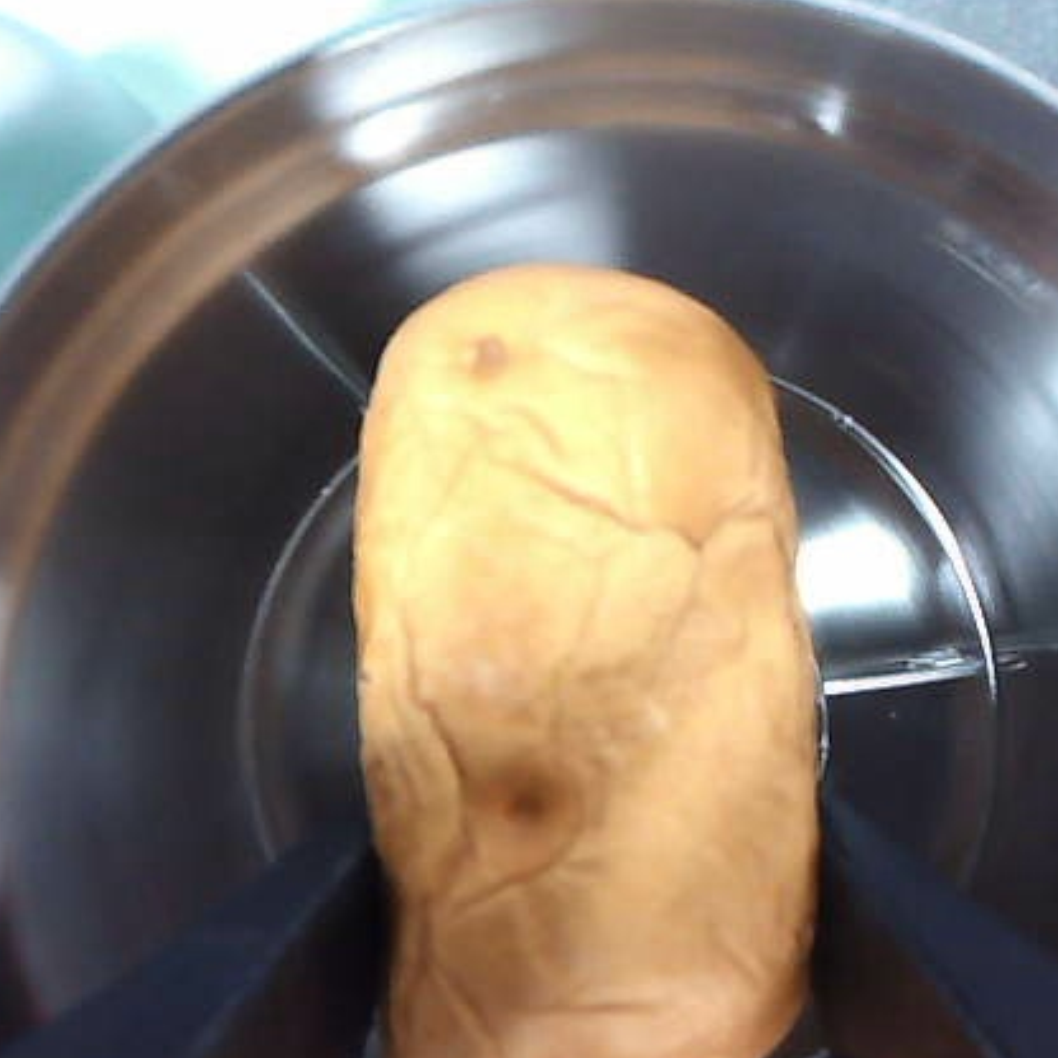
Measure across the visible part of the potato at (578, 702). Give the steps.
Physical size ≈ 4.5 cm
Endpoints: (360, 712), (817, 692)
Size in pixels = √((817 − 360)² + (712 − 692)²) = 457 px
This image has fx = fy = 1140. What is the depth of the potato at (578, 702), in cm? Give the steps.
Distance = focal length × physical size / size in pixels = 1140 × 4.5 / 457 = 11.2 cm
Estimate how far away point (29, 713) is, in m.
0.128
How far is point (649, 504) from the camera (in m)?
0.110
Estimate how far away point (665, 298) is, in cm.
12.3
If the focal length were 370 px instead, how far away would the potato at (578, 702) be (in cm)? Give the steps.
Distance = focal length × physical size / size in pixels = 370 × 4.5 / 457 = 3.6 cm
